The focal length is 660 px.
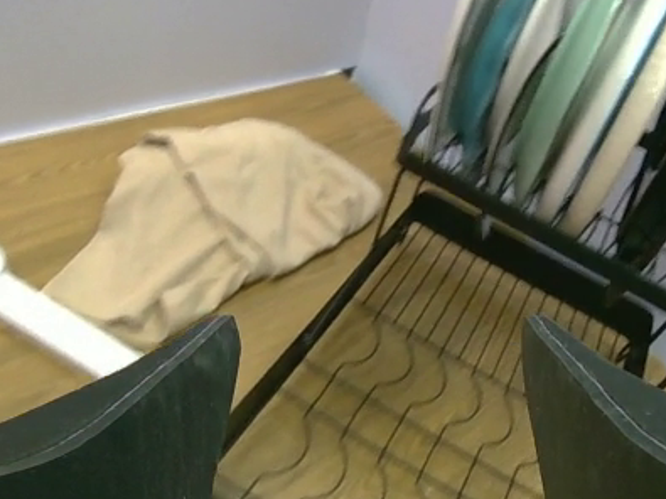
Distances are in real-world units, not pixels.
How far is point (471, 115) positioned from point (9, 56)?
19.51 inches

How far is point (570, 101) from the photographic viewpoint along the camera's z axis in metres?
0.382

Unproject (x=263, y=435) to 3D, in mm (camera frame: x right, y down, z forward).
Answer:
(-53, 147, 530)

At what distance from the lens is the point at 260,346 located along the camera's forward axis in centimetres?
61.6

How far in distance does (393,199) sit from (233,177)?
0.197m

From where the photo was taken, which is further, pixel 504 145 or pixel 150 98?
pixel 150 98

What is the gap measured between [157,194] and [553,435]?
600 millimetres

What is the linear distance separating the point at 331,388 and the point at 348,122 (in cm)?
43.9

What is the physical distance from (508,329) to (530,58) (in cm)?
35.4

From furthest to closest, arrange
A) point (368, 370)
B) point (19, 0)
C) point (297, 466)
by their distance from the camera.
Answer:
point (19, 0) > point (368, 370) > point (297, 466)

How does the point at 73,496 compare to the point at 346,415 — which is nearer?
the point at 73,496

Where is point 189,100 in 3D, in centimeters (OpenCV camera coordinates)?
(-17.8, -18.8, 85.5)

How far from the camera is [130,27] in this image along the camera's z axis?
0.741 m

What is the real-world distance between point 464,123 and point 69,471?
38.4 cm

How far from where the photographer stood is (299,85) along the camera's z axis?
938 mm

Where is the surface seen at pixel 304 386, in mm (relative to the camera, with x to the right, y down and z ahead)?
(-23, 117, 569)

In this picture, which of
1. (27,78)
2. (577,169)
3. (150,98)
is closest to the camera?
(577,169)

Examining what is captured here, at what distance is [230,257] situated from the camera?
0.659m

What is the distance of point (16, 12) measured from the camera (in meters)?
0.661

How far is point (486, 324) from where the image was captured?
2.179ft

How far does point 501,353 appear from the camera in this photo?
641 millimetres

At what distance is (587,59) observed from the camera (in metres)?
0.375

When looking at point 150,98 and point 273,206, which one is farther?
point 150,98
